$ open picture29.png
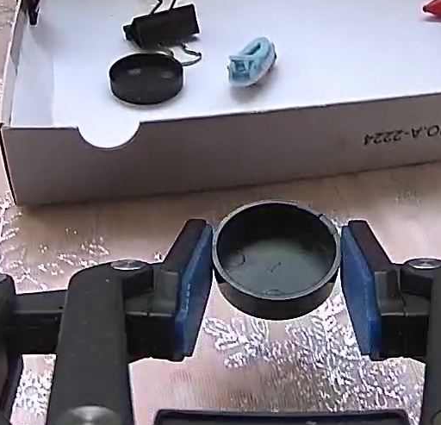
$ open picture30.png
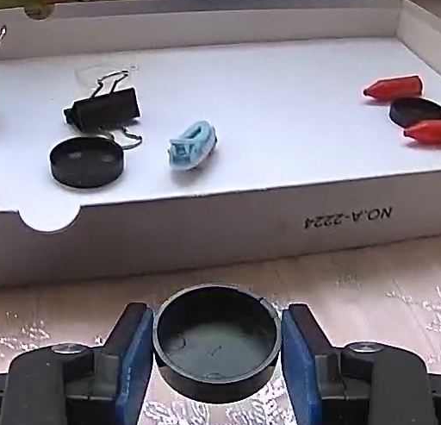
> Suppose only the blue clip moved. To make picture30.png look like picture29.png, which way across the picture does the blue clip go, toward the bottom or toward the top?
toward the top
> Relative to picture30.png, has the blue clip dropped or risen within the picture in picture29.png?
risen
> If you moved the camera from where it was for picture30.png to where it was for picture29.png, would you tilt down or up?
down
